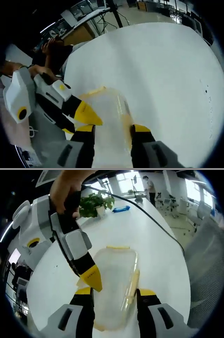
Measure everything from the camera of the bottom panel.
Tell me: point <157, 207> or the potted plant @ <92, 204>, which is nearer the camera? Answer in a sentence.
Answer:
The potted plant @ <92, 204> is closer.
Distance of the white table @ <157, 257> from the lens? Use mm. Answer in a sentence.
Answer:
I'd estimate 207 mm.
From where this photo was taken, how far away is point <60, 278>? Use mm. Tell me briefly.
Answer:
Close to 263 mm.
